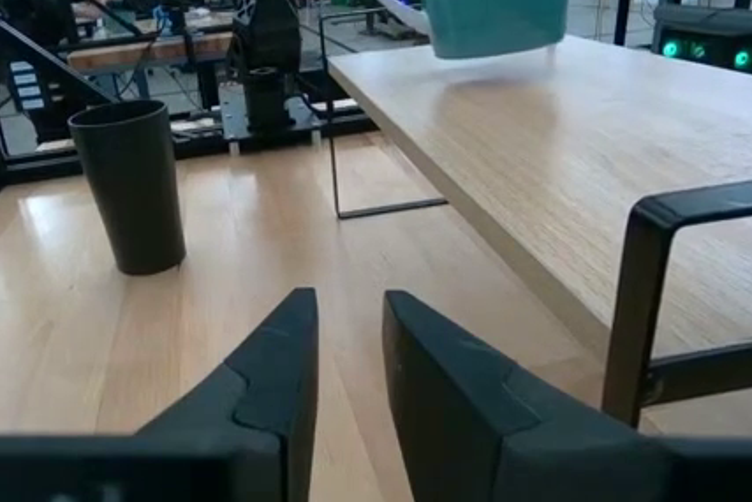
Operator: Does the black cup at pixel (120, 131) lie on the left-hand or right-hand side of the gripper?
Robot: Left.
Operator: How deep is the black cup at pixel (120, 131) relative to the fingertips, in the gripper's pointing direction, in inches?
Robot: 13.1 in.
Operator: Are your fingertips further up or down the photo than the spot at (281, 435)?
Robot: Up.
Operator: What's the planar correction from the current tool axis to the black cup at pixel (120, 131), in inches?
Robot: 5.9 in left, 1.3 in down.
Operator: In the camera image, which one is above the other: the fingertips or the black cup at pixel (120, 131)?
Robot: The black cup at pixel (120, 131).
